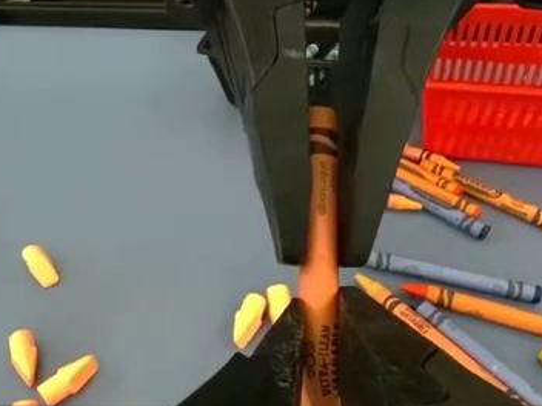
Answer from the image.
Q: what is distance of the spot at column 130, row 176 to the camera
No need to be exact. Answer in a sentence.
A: The distance between the lens and the spot at column 130, row 176 is 311 mm.
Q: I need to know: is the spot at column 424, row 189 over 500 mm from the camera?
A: no
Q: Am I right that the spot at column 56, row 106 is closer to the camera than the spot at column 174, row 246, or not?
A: no
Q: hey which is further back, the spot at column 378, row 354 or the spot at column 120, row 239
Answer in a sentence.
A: Depth comparison of the spot at column 378, row 354 and the spot at column 120, row 239: the farther is the spot at column 120, row 239.
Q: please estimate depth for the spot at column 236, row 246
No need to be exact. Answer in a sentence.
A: In this image, the depth of the spot at column 236, row 246 is roughly 264 mm.
